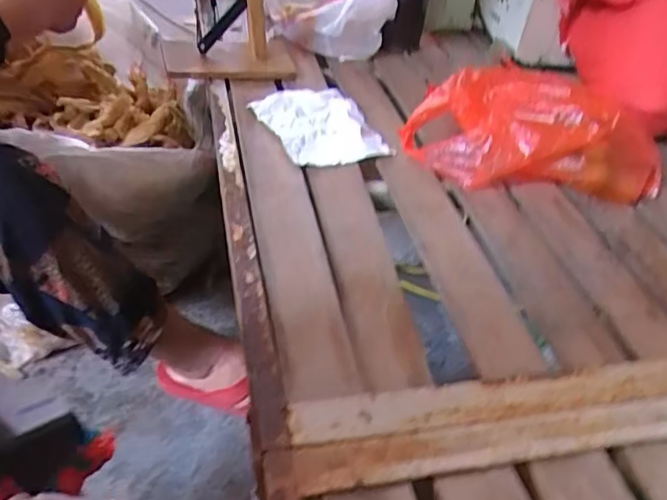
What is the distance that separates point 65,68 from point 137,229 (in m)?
0.294

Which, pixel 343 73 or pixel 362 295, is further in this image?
pixel 343 73

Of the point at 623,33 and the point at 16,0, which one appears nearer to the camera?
the point at 16,0

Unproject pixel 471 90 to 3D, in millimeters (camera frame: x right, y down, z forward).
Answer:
(161, -186, 666)

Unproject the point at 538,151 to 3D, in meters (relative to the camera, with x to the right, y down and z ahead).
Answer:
(0.221, -0.107, 0.615)

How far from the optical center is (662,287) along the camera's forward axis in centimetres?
55.3

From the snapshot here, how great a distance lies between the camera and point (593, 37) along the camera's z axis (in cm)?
81.1

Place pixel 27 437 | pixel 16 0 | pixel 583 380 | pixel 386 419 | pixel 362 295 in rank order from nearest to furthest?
1. pixel 27 437
2. pixel 386 419
3. pixel 583 380
4. pixel 362 295
5. pixel 16 0

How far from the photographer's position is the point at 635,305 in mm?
527

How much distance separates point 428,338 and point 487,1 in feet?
1.949

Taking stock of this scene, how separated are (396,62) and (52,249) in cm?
60.3

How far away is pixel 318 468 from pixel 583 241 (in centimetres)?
38.2

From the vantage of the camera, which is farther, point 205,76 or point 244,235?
point 205,76

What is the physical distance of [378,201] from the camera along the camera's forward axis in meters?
0.648

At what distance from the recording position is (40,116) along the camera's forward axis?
791 mm

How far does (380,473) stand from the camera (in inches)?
14.76

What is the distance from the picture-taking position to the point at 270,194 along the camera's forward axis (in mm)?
598

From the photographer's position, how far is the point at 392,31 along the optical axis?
0.900 metres

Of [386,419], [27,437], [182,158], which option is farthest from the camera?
[182,158]

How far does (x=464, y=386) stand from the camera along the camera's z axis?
438mm

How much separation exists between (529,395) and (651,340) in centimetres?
14.3

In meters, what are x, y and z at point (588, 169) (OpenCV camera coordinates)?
(0.286, -0.090, 0.640)

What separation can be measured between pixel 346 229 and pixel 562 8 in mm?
565
